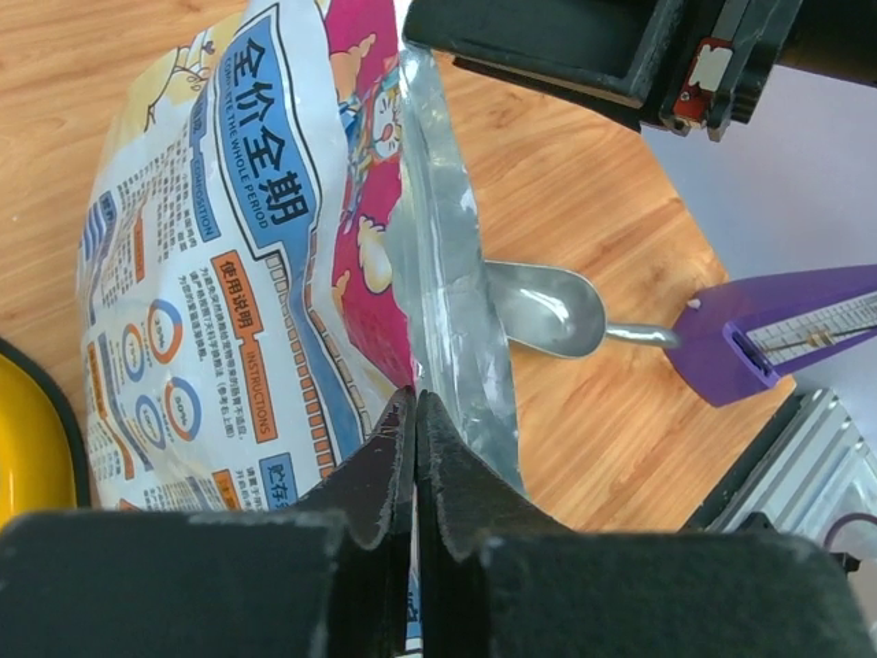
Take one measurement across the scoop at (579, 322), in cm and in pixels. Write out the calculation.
True size ≈ 7.2 cm
Endpoints: (576, 357), (585, 278)
Size in pixels = √((585 - 576)² + (357 - 278)²) = 80 px
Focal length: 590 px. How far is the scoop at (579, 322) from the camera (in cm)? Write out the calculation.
Depth = focal length × true size / size in pixels = 590 × 7.2 / 80 = 53.1 cm
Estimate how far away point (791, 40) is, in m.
0.145
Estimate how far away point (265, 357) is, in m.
0.201
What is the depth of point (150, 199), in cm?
23.3
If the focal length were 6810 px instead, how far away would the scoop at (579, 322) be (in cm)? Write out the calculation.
Depth = focal length × true size / size in pixels = 6810 × 7.2 / 80 = 612.9 cm
